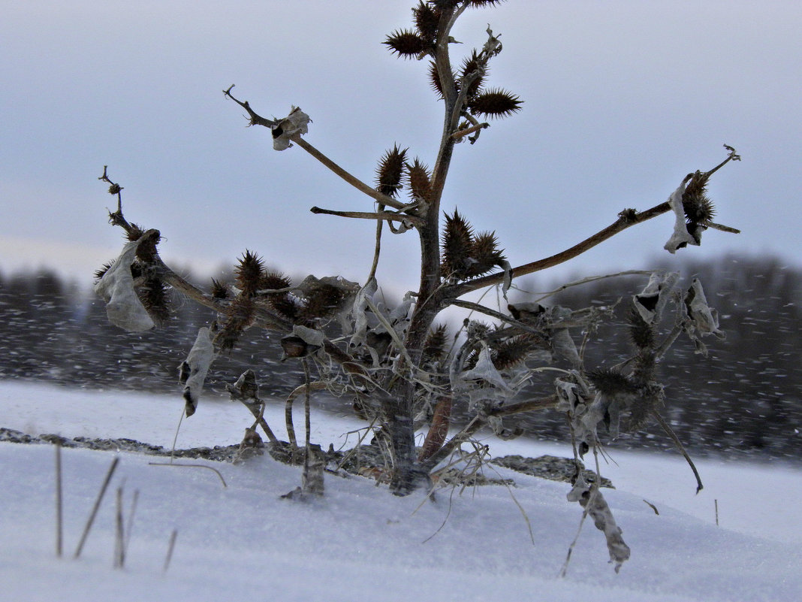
Guess how far the thorny seed pod at pixel column 697, row 205 is from the lens. (in metres) about 0.528m
Depth to the spot at pixel column 146, row 270, please. (in metres) about 0.562m
Given 0.4m, is the plant branch at pixel column 565, row 254 nearer the camera than that? (Y/N) N
How far back from the lens is the spot at pixel column 631, row 390, in metres? about 0.517m
Estimate the distance from the camera to the spot at pixel column 396, row 434. (in metres) about 0.592m
How far is the plant branch at pixel column 565, row 254 from the thorny seed pod at pixel column 697, row 205, in metres? about 0.074m
Report the point-to-point distance between the spot at pixel column 631, row 390 and the spot at pixel column 146, row 270. (in metres) about 0.256m
What's the spatial distance between the spot at pixel column 464, row 128 and the spot at pixel column 396, row 434, in metres? about 0.171m
